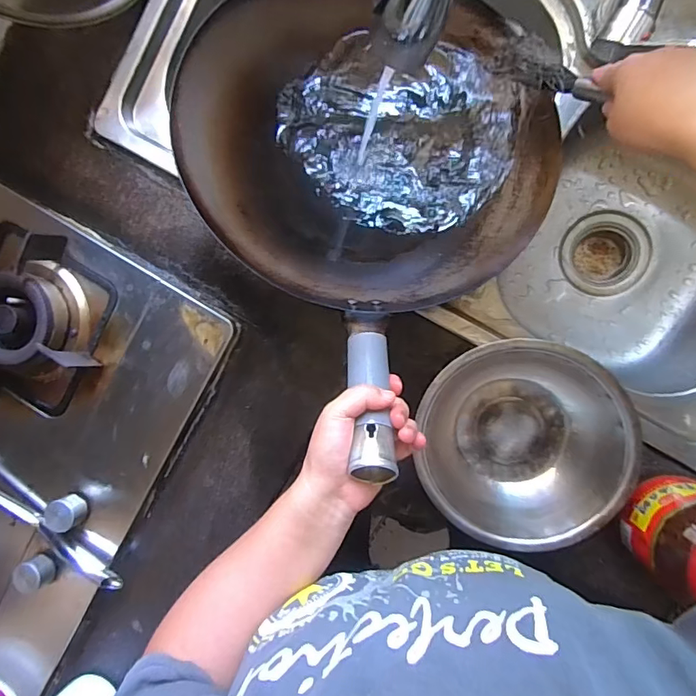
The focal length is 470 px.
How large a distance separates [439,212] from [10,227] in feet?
1.777

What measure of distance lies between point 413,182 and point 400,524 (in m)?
0.956

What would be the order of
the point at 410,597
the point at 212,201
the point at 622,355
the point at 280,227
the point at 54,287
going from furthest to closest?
the point at 622,355
the point at 54,287
the point at 280,227
the point at 212,201
the point at 410,597

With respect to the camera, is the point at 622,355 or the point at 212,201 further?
the point at 622,355

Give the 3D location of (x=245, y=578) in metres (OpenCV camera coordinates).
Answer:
(-0.078, 0.172, 0.347)

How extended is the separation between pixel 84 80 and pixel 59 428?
0.435m

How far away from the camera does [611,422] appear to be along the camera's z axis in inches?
18.38

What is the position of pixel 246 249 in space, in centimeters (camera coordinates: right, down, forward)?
(-10.1, -9.6, 46.3)

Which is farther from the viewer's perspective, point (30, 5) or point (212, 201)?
point (30, 5)

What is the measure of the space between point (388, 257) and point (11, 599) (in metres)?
0.667

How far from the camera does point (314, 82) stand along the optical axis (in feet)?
1.857

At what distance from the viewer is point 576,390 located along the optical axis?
48.4 cm

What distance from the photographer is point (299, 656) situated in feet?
0.944

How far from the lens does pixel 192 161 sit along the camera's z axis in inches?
18.32

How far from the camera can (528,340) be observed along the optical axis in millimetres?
468

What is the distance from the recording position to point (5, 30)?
58.9 centimetres

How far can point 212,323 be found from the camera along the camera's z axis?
0.561 meters

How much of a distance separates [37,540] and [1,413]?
174mm

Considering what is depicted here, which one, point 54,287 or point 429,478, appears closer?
point 429,478

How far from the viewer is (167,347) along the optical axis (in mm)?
572

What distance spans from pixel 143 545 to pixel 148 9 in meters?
0.661

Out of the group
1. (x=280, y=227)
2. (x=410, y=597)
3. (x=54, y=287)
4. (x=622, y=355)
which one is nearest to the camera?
(x=410, y=597)

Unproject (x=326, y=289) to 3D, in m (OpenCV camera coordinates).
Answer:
(-0.023, -0.058, 0.479)
